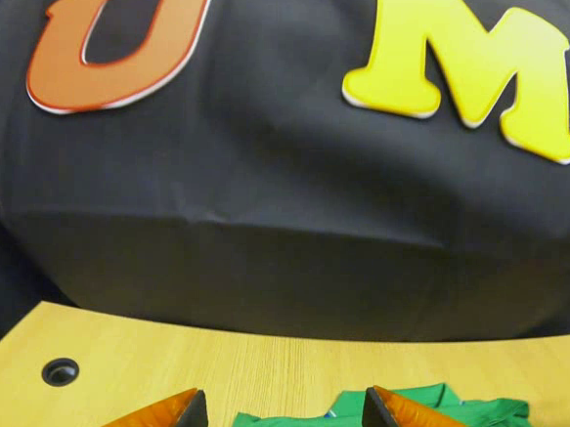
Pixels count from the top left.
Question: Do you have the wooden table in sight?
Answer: yes

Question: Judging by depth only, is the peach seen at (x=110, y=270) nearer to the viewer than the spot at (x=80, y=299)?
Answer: I'd need a view that shows the peach, and this one doesn't.

